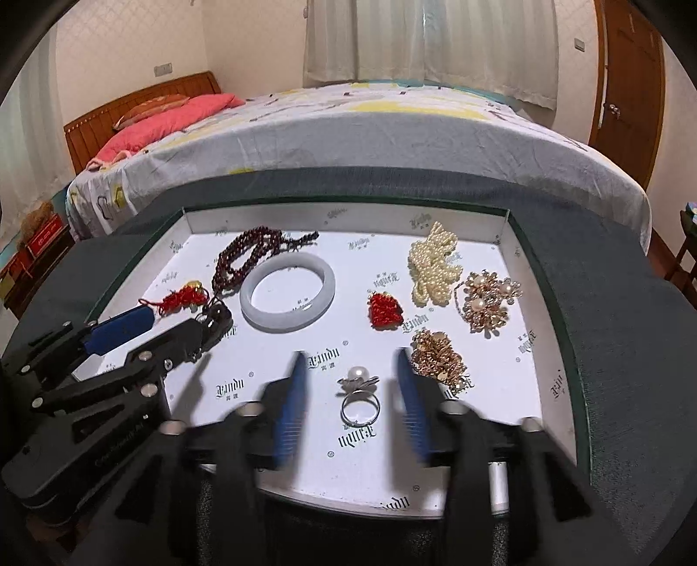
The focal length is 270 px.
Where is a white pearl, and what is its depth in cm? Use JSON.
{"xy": [356, 372], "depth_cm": 14.1}
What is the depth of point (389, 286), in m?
0.185
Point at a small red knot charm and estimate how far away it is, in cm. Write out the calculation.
Location: (383, 307)
Endpoints: (385, 293), (386, 327)
Size in the image = √((386 - 385)² + (327 - 293)²) = 34 px
True size ≈ 2.1 cm
Depth = focal length · true size / size in the image = 270 · 2.1 / 34 = 16.7 cm
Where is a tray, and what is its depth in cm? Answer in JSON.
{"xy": [521, 372], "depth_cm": 13.0}
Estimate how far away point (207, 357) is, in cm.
15.3
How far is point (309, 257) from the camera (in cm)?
20.0
